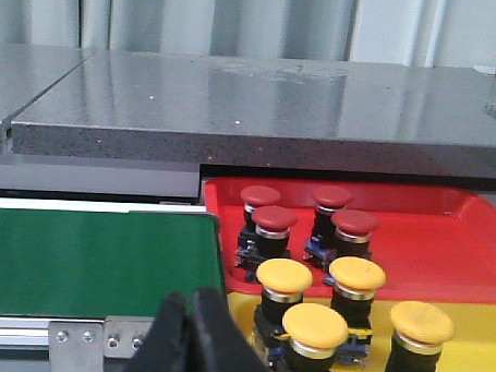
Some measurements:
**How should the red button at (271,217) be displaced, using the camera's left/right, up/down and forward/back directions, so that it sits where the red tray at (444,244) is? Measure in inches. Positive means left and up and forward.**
-8.1, -1.4, +5.2

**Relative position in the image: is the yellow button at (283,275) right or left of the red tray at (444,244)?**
left

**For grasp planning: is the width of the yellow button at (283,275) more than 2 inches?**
no

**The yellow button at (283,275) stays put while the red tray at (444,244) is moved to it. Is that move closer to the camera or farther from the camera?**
closer

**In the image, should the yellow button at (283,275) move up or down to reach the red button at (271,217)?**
up

